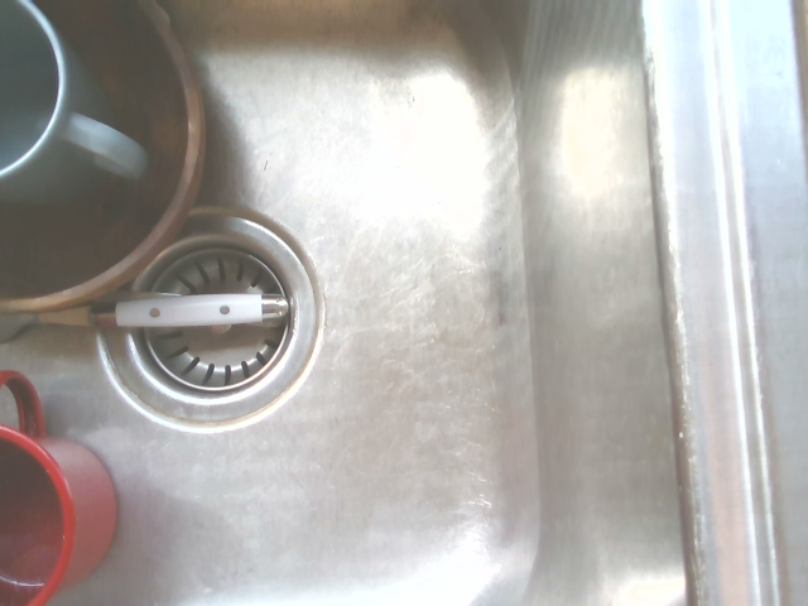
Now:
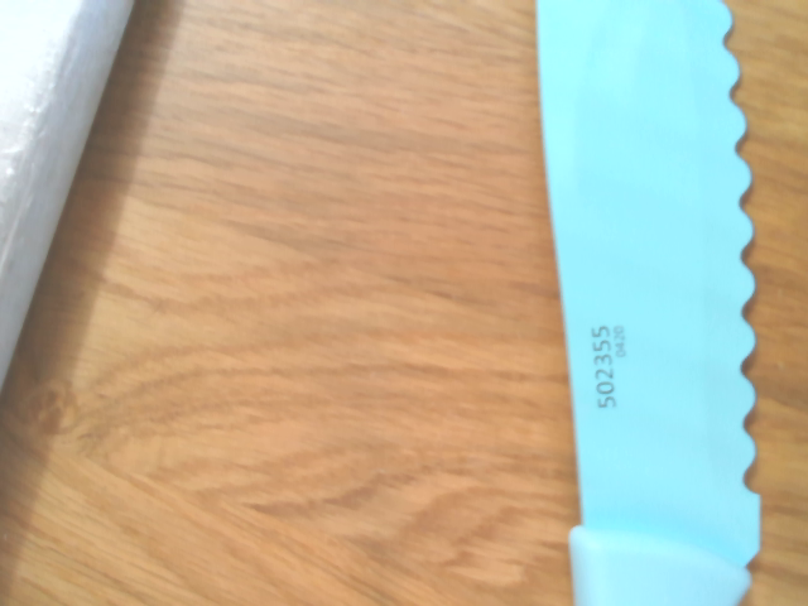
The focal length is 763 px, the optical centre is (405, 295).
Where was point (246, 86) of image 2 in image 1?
out of view
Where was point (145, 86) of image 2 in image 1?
out of view
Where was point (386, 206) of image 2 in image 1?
out of view
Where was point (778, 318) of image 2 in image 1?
out of view
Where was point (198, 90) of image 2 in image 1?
out of view
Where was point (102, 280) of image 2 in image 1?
out of view
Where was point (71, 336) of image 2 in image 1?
out of view
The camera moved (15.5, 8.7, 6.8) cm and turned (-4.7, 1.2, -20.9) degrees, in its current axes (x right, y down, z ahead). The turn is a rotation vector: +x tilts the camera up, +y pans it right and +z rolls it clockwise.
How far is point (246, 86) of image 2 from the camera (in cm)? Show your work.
Same point in image 1: out of view, so can't triangulate
Depth by eye ≈ 14.0 cm
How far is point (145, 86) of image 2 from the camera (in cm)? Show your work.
Same point in image 1: out of view, so can't triangulate
Depth by eye ≈ 13.9 cm
